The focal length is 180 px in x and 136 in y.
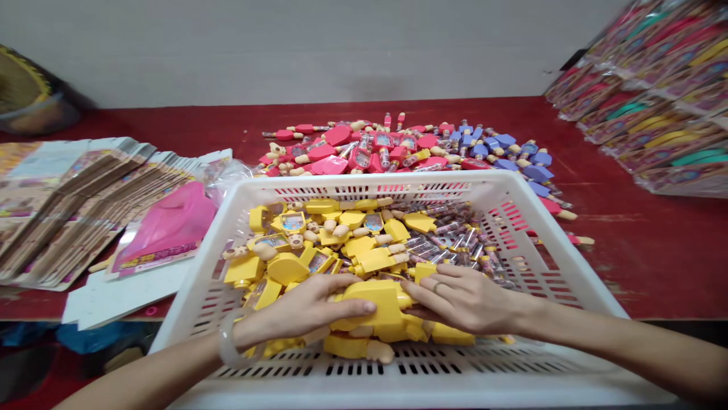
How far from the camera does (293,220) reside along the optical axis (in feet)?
1.32

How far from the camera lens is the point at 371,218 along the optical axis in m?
0.48

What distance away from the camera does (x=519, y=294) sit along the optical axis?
20.1cm

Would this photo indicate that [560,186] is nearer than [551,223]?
No

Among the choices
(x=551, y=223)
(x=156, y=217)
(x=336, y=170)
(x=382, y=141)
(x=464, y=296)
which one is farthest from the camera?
(x=156, y=217)

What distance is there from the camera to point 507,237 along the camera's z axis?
40.2 centimetres

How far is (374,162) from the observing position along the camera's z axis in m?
0.44

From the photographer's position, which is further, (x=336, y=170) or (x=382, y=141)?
(x=382, y=141)

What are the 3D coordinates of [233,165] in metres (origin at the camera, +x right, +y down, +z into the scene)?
(-0.438, -0.186, 0.625)

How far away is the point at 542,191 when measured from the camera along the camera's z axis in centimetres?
54.8

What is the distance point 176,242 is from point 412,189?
2.106 ft

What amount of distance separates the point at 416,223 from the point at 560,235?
245mm

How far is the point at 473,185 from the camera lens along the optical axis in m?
0.43

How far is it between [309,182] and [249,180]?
125 millimetres

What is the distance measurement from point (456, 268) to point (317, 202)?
1.086 feet

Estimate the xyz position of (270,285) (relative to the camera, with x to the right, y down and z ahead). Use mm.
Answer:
(-149, 178, 303)

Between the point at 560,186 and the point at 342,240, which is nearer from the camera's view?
the point at 342,240

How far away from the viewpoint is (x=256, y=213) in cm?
39.9

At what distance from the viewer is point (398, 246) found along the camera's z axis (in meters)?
0.40

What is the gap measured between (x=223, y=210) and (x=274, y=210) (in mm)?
128

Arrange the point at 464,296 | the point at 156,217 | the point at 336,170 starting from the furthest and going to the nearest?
1. the point at 156,217
2. the point at 336,170
3. the point at 464,296

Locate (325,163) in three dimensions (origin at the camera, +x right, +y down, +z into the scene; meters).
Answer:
(-0.083, -0.137, 0.440)

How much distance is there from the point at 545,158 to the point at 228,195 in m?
0.95
